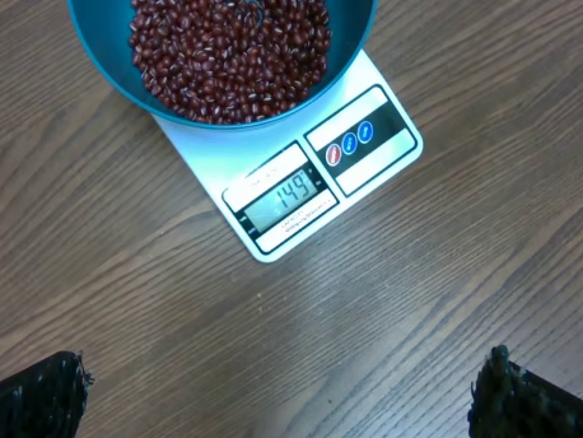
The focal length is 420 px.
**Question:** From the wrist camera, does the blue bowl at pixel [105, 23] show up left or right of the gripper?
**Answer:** left

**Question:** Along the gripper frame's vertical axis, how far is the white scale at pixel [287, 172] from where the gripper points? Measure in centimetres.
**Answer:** 2.2 centimeters down

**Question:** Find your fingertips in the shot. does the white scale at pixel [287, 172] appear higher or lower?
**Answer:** higher

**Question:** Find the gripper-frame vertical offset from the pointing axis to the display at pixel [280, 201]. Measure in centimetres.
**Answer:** 4.2 centimeters down

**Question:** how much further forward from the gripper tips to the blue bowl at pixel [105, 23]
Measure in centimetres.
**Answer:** roughly 20.3 centimeters

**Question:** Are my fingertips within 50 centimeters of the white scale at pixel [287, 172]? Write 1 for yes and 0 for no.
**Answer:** 1

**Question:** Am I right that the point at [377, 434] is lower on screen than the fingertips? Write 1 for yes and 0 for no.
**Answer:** 1

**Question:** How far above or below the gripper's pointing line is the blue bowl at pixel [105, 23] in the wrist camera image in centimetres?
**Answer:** 7.5 centimeters up

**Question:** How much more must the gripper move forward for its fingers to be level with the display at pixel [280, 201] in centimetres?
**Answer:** roughly 21.0 centimeters

